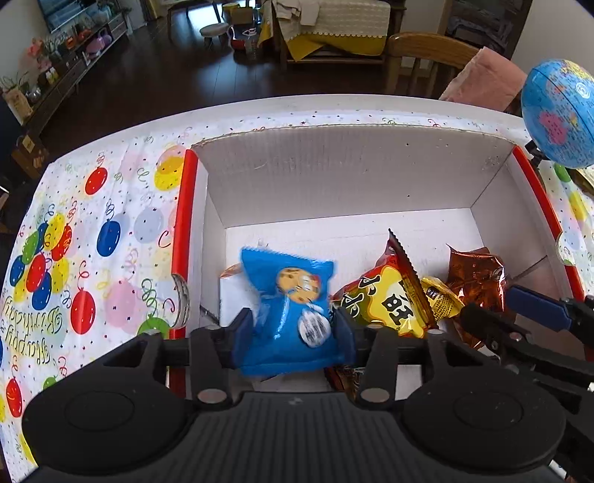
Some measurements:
Distance (pixel 137,58, the balloon-printed birthday tablecloth at 92,261):
118 inches.
pixel 313,355 distance from pixel 225,221:
6 inches.
farthest of pixel 466,136 and the balloon-printed birthday tablecloth at 92,261:
The balloon-printed birthday tablecloth at 92,261.
Euclidean distance pixel 466,136 to pixel 188,163:
8 inches.
depth excess of pixel 230,101 over pixel 188,163:
54 inches.
pixel 133,90 range from camera:
67 inches.
how much farther pixel 137,58 is than pixel 225,221:
70 inches.
